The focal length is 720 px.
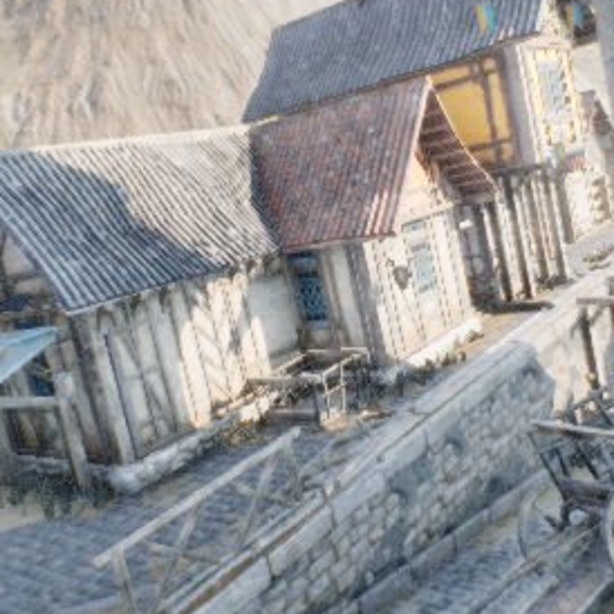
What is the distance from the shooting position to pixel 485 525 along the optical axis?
14116 mm

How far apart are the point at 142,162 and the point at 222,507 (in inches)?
313

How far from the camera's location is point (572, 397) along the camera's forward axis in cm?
1822

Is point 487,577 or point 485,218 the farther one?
point 485,218

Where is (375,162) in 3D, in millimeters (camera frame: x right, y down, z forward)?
(1509, -3156, 15171)

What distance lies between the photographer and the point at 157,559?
10.4 metres

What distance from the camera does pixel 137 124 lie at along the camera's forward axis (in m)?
77.1

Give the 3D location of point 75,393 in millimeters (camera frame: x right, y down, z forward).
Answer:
(-3966, 1435, 12908)

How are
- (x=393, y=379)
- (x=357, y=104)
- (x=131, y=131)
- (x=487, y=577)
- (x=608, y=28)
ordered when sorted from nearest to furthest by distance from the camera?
(x=608, y=28) → (x=487, y=577) → (x=393, y=379) → (x=357, y=104) → (x=131, y=131)

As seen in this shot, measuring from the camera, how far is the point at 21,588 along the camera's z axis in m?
10.6

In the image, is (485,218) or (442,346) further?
(485,218)

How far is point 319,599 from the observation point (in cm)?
1058

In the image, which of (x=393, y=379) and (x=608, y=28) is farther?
(x=393, y=379)

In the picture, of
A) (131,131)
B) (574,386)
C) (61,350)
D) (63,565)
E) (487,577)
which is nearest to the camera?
(63,565)

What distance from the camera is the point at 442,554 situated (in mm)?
12902

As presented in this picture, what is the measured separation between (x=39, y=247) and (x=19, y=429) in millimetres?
4610

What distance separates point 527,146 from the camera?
57.9 feet

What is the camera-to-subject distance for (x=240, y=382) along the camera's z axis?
51.0ft

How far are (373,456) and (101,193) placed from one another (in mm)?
7547

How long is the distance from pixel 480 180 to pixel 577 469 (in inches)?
286

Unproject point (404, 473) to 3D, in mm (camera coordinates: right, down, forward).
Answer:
(1705, 2796, 12360)

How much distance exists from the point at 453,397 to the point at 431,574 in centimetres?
318

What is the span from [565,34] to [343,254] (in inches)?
411
